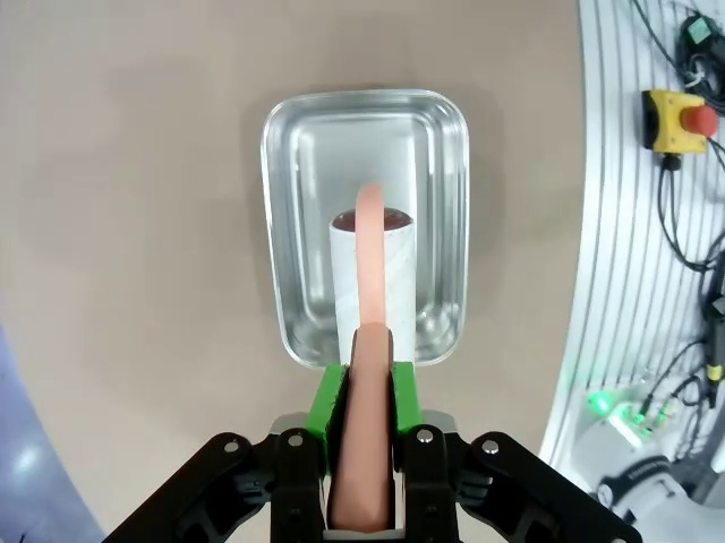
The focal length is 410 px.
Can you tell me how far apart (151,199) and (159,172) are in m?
0.02

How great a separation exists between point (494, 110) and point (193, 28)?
0.24 m

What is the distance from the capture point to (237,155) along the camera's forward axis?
29.2cm

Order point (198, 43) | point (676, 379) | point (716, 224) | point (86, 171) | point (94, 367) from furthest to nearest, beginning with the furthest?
point (676, 379), point (716, 224), point (94, 367), point (86, 171), point (198, 43)

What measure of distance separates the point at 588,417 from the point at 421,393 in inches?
14.96

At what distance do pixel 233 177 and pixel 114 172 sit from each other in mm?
107

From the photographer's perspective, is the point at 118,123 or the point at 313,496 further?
the point at 118,123

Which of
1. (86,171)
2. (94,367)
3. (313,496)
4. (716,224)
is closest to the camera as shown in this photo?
(313,496)

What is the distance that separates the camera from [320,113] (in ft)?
0.89

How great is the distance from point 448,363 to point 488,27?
28.4 centimetres

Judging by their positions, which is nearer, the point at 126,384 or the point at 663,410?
the point at 126,384

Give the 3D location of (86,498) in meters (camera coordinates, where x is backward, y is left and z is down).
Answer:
(-0.420, 0.381, 0.306)

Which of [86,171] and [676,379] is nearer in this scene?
[86,171]

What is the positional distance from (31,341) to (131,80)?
0.963ft

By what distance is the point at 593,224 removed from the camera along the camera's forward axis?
1.536 feet

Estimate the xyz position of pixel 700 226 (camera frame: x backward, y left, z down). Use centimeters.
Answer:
(-47.1, -51.6, -7.8)

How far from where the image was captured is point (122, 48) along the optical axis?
256mm

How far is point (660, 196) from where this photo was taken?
1.486 ft

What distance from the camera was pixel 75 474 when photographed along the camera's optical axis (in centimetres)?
40.4

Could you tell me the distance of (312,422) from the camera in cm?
11.2

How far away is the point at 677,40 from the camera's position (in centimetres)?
37.8

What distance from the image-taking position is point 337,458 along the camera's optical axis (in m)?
0.11

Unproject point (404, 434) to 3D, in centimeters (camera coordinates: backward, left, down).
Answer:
(-10.4, -1.2, 4.2)
